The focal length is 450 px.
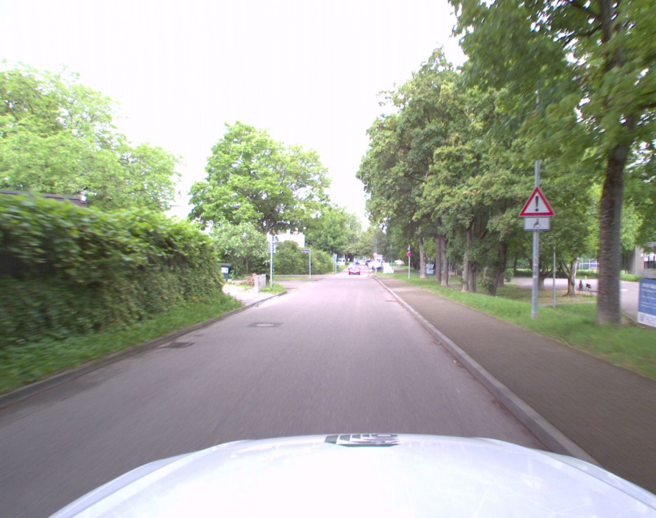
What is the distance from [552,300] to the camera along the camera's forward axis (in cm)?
2741

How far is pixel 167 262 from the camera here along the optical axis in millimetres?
12234

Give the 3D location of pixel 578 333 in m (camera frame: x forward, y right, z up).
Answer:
(7.75, 4.52, -1.32)

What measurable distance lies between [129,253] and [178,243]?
3.35 metres

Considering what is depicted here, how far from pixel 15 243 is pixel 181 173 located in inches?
1293

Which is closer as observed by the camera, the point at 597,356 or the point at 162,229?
the point at 597,356

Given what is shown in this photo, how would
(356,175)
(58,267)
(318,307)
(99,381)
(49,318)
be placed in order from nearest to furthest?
(99,381)
(49,318)
(58,267)
(318,307)
(356,175)

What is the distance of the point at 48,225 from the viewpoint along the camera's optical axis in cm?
724

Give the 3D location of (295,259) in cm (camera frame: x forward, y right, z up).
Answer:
(5454, -374, -11)

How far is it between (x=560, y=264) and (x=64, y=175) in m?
30.8

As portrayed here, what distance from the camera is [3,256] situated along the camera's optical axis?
6.76 meters

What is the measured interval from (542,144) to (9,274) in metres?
8.40

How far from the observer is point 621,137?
7.42 meters

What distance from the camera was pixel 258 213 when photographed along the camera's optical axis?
44.6m

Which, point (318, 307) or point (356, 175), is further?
point (356, 175)

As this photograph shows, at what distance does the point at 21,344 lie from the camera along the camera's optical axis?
21.1 feet

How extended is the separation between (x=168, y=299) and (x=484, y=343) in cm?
758

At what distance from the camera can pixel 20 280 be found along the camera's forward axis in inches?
278

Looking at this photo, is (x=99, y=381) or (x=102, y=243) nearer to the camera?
(x=99, y=381)

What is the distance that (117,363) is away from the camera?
7178mm

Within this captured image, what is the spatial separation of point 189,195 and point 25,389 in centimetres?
3443

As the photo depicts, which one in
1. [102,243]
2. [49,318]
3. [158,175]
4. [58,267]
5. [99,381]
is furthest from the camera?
[158,175]

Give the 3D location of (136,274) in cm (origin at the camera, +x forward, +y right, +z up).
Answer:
(1029, -425, -34)
